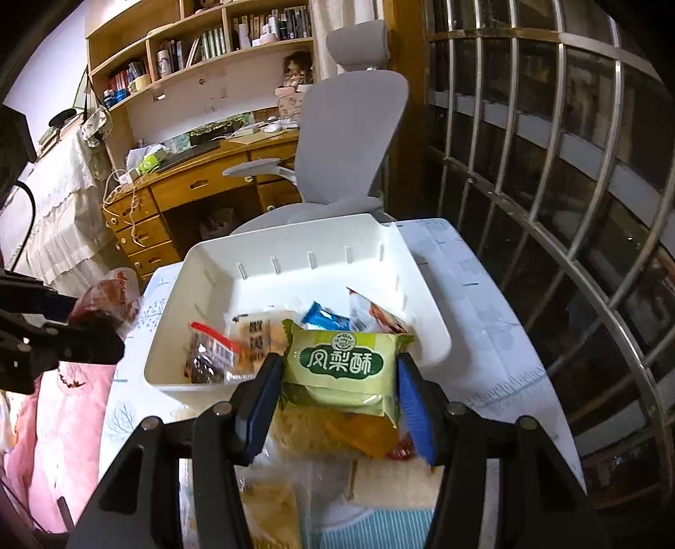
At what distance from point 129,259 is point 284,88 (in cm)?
127.1

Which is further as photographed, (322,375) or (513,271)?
(513,271)

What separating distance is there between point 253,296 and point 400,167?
0.664m

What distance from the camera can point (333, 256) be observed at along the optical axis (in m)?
0.421

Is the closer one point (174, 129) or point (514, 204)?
point (514, 204)

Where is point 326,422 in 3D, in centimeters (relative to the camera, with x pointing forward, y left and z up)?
(18.4, 0.9, -10.3)

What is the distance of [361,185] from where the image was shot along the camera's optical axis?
0.677 meters

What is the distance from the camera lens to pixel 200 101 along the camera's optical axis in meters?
1.050

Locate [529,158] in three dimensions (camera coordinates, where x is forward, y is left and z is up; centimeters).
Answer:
(35.7, -37.6, 25.9)

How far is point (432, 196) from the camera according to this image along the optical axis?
0.805m

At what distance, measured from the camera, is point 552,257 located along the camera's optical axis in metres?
0.361

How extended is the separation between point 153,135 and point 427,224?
168.3cm

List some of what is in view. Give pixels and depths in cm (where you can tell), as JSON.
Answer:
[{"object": "wooden desk", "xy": [190, 186], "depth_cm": 93.6}, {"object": "grey office chair", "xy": [346, 139], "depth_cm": 67.5}, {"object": "blue pack", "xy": [325, 319], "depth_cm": 33.3}, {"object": "clear wrapper", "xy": [376, 315]}, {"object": "green pastry pack", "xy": [344, 363], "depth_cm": 11.6}, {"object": "red strip", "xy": [217, 336], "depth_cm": 27.7}]

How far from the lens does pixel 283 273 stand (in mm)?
431

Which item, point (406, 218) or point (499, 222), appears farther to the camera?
point (406, 218)

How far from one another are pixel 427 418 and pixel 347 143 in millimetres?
766

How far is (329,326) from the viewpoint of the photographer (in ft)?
1.068

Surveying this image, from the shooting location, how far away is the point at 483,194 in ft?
1.752
